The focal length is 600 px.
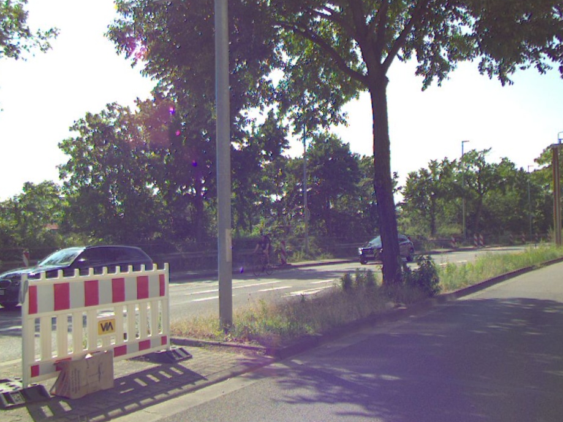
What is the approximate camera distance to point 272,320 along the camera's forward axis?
870 centimetres

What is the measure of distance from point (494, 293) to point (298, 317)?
22.8 feet

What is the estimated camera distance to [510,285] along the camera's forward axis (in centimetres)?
1602

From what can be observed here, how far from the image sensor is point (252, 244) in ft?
107

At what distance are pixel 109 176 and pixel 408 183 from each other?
36.7 m

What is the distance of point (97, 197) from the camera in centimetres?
2897

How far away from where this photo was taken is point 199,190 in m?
31.6

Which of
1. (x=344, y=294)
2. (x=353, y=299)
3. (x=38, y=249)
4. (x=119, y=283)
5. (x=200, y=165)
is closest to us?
(x=119, y=283)

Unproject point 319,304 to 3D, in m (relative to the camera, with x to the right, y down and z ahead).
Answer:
(0.61, 1.52, 10.35)

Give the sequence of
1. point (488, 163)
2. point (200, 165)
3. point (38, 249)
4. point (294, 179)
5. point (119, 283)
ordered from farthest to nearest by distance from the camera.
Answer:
point (488, 163) → point (294, 179) → point (200, 165) → point (38, 249) → point (119, 283)

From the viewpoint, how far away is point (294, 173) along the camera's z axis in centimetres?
4292

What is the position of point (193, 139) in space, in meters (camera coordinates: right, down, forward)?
(-4.46, -3.43, 29.86)

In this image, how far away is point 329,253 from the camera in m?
36.5

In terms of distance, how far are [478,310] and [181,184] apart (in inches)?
963

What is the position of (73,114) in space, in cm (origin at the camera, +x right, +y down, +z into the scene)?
(-989, -439, 2786)

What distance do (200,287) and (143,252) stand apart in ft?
32.8

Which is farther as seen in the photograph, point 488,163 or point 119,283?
point 488,163

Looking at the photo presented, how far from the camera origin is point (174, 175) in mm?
31717

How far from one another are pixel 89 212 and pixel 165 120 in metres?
5.72

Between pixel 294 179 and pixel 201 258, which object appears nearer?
pixel 201 258

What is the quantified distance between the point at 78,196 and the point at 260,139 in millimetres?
9088

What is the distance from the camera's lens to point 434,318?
10.2m

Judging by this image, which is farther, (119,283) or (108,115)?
(108,115)
